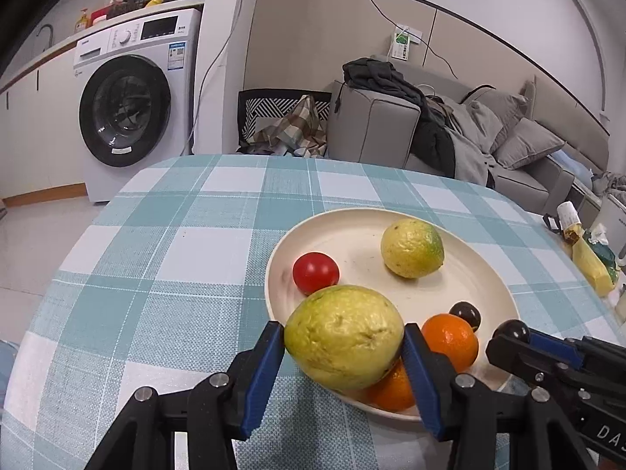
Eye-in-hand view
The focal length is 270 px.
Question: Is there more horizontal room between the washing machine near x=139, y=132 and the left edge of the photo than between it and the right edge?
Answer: No.

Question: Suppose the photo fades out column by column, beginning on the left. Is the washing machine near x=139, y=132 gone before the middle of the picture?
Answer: Yes.

